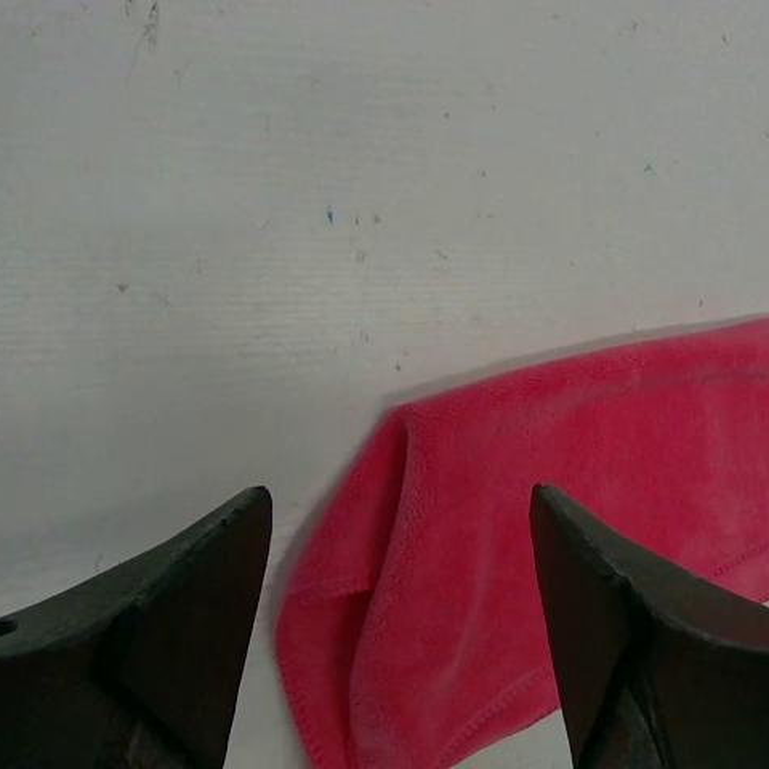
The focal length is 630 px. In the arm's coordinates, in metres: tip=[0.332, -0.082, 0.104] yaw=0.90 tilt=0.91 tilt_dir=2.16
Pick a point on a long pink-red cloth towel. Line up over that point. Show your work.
Long pink-red cloth towel: pixel (763, 449)
Where the gripper would land: (321, 458)
Gap right in the image ≈ 0.225 m
Gap up in the image ≈ -0.003 m
Image right, in the arm's axes = (cos(yaw), sin(yaw)) = (cos(0.90), sin(0.90)) = (0.622, 0.783)
Image up, in the arm's axes = (-sin(yaw), cos(yaw)) = (-0.783, 0.622)
Move = gap right × image right + gap up × image up = 0.225 × (0.622, 0.783) + (-0.003) × (-0.783, 0.622) = (0.142, 0.174) m
Goal = tip + move = (0.332, -0.082) + (0.142, 0.174) = (0.474, 0.092) m
Length of the move = √(0.142² + 0.174²) = 0.225 m
Lined up before the move (within 0.02 m)? 0.225 ≥ 0.02, so no
